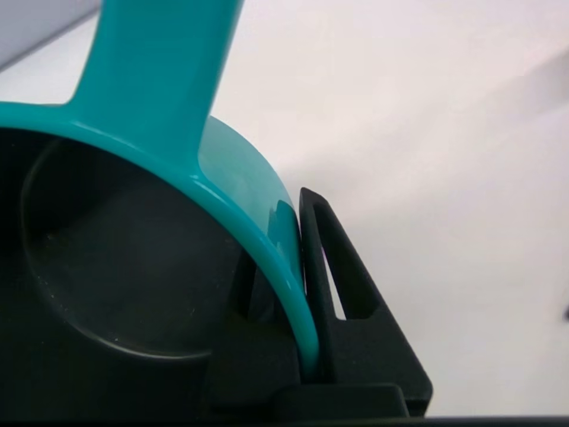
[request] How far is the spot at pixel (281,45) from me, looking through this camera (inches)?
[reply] 13.1 in
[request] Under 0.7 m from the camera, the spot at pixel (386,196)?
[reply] yes
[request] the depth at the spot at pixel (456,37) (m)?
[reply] 0.319 m
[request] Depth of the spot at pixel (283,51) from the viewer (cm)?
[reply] 33.2 cm
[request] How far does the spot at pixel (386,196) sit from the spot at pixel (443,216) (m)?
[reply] 0.047 m
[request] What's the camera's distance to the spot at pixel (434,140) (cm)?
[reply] 32.0 cm
